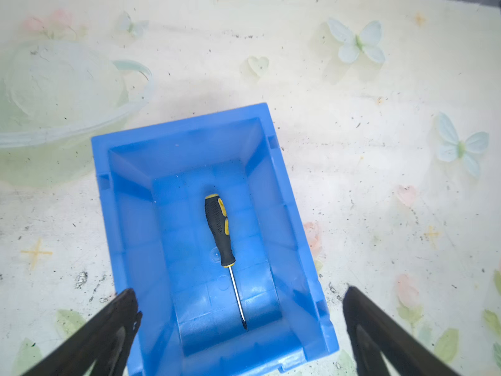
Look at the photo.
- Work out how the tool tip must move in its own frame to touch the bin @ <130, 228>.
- Left by 9.6 cm / down by 2.8 cm / forward by 8.6 cm.
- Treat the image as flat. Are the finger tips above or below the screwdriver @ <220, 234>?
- Below.
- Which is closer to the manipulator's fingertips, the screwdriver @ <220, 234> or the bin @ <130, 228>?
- The bin.
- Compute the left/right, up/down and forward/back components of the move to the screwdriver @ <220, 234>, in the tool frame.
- Left by 2.4 cm / down by 8.0 cm / forward by 14.1 cm.
